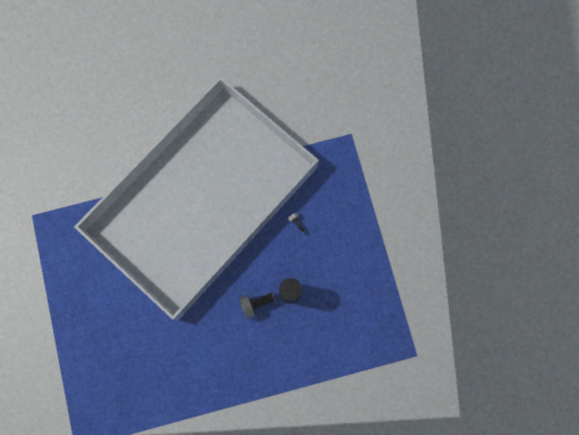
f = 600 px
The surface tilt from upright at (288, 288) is 90°.
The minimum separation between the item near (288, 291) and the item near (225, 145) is 7.1 centimeters.
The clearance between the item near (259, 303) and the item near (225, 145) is 4.0 centimeters.
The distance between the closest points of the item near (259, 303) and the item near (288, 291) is 0.8 centimeters.
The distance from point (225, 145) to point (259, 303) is 21.7 centimeters.
